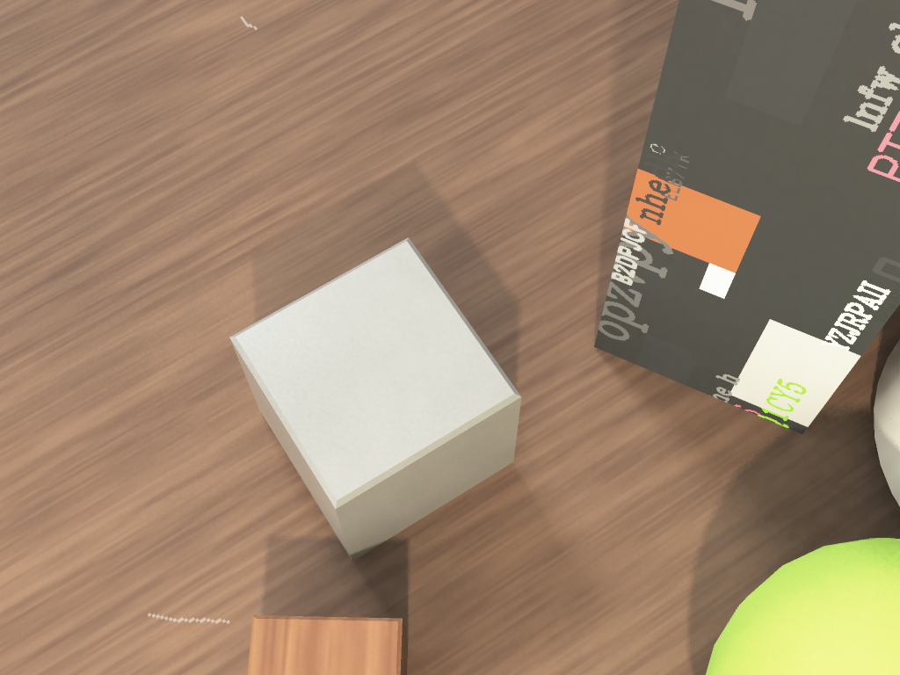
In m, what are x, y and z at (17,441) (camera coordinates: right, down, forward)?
(-0.109, 0.026, 0.314)

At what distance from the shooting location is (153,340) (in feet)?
1.067

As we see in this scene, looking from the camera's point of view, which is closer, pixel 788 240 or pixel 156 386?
pixel 788 240

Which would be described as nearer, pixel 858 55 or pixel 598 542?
pixel 858 55

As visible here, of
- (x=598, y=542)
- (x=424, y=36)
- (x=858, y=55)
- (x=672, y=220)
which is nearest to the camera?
(x=858, y=55)

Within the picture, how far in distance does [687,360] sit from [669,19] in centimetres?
11.7

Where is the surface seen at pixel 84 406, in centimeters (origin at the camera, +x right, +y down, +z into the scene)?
(-9.3, 1.8, 31.8)

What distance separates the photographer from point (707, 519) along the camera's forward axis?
0.999 ft

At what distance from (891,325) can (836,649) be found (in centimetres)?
12.4

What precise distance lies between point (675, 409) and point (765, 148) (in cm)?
10.9

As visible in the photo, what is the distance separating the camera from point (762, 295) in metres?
0.264

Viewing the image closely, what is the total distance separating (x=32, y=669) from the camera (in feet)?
0.954

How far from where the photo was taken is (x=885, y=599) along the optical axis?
23.0 centimetres

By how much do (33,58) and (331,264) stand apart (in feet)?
0.369

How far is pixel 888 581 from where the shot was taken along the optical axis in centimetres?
23.3

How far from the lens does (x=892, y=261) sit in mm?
232

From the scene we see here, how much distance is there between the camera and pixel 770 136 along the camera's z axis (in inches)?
8.53
